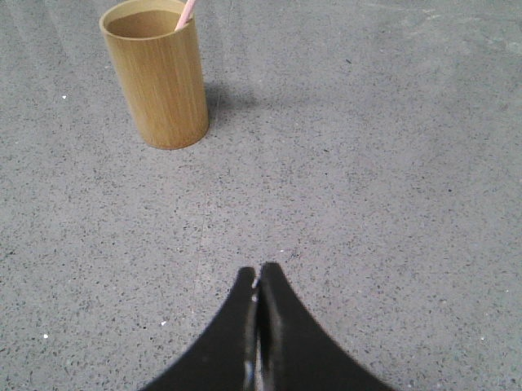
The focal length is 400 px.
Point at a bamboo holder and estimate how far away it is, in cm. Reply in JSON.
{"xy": [157, 63], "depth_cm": 35.2}
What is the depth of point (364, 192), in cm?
39.1
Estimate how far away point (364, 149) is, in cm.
43.1
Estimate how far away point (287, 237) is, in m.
0.360
